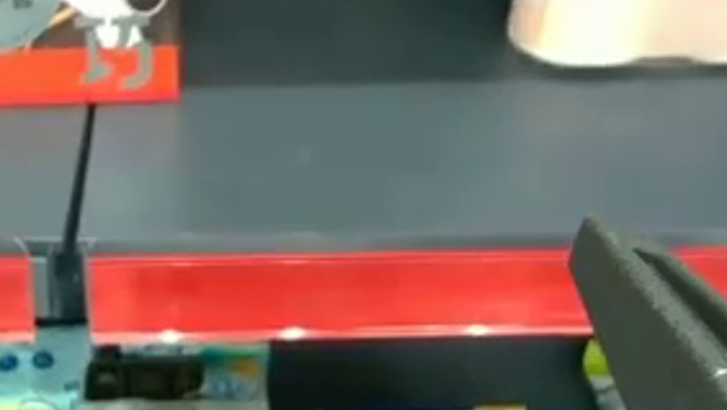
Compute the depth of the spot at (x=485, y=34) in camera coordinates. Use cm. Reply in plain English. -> The spot at (x=485, y=34) lies at roughly 54.7 centimetres from the camera.
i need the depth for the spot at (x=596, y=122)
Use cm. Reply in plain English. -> The range from the camera to the spot at (x=596, y=122) is 48.2 centimetres.
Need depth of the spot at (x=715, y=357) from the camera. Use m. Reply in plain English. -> From the lens, the spot at (x=715, y=357) is about 0.102 metres away.
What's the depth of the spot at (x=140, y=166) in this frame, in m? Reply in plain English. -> In camera coordinates, the spot at (x=140, y=166) has a depth of 0.416 metres.
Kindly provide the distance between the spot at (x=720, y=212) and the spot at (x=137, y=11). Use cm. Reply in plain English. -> A straight line from the spot at (x=720, y=212) to the spot at (x=137, y=11) would be 29.5 centimetres long.
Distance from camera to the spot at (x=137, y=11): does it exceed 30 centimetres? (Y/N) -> Y
